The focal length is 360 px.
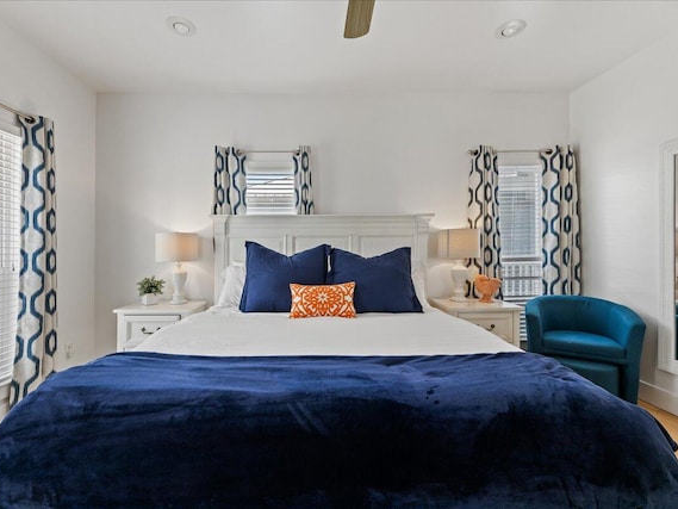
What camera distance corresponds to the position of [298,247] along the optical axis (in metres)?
3.18

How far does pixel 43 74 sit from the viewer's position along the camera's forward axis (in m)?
2.65

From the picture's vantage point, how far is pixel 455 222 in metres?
3.49

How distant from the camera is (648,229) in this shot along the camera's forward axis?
9.30 feet

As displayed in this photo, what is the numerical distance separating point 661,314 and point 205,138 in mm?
4033

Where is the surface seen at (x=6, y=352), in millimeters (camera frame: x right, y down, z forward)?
(-2361, 693, 2428)

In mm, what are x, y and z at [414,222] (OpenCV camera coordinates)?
(679, -294, 3276)

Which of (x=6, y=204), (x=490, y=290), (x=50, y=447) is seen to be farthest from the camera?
(x=490, y=290)

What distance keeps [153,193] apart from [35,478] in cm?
281

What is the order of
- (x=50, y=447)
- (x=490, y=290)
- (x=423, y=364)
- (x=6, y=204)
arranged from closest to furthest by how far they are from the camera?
(x=50, y=447), (x=423, y=364), (x=6, y=204), (x=490, y=290)

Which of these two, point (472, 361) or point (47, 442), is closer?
point (47, 442)

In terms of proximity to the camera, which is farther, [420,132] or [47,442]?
[420,132]

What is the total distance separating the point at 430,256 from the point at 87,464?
3.02m

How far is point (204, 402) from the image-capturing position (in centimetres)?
104

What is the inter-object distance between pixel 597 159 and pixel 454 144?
48.7 inches

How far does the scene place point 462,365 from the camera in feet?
4.43

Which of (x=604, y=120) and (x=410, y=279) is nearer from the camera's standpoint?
(x=410, y=279)

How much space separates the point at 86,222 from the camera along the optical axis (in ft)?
10.3

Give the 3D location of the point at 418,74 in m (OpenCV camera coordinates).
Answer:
(0.68, -1.55, 3.08)

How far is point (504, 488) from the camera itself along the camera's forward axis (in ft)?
3.24

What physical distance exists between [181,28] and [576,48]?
288cm

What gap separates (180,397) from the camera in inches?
41.4

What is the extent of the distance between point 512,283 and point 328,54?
2676mm
